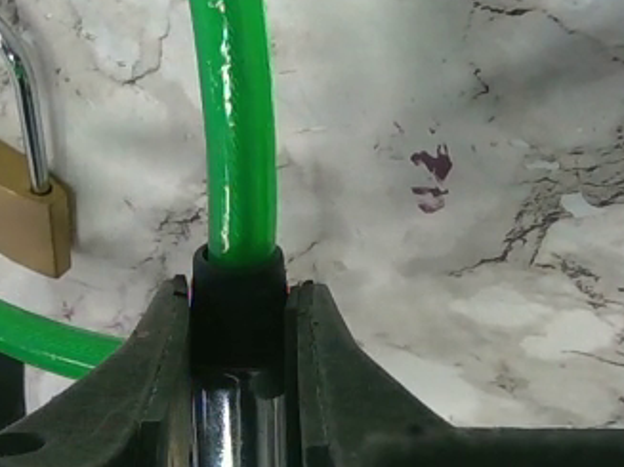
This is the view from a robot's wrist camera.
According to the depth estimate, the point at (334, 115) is 18 centimetres from the camera.
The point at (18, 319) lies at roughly 18 centimetres from the camera.
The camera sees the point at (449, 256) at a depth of 20 centimetres.
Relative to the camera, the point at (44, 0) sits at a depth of 21 centimetres.
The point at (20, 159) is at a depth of 27 centimetres.
